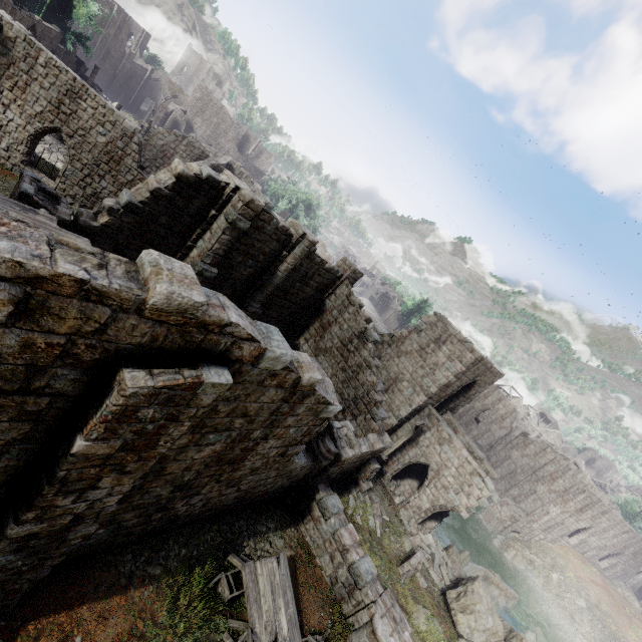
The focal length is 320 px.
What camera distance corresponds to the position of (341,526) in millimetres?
11805

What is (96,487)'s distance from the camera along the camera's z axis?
4699 mm

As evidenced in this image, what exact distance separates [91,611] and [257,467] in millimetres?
4299

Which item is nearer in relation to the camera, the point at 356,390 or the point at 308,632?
the point at 308,632

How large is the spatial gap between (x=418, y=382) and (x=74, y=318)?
2005cm

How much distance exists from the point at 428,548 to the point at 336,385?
10.4 m

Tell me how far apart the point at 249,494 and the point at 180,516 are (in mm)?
2353

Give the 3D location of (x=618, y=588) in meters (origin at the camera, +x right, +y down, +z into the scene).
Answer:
(33.44, 30.06, 36.09)

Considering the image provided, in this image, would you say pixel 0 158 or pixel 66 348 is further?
pixel 0 158

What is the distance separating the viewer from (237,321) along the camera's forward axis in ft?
14.2

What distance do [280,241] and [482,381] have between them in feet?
54.5

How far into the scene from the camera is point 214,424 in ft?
19.6

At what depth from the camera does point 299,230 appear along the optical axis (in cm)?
1600

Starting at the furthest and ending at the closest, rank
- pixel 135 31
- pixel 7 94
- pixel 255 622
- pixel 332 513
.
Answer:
pixel 135 31
pixel 7 94
pixel 332 513
pixel 255 622

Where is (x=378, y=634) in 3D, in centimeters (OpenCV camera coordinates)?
(172, 937, 959)

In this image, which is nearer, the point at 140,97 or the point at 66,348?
the point at 66,348

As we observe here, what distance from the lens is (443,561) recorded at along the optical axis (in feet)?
58.1

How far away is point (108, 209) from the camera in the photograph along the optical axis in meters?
11.2

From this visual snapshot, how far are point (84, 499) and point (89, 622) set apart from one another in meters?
4.31

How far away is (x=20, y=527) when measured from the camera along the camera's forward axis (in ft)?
14.6

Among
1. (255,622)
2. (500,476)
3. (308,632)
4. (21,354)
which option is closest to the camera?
(21,354)

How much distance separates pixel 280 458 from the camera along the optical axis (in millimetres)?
9445

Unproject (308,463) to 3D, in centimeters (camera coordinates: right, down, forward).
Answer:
(-45, 508, 1141)
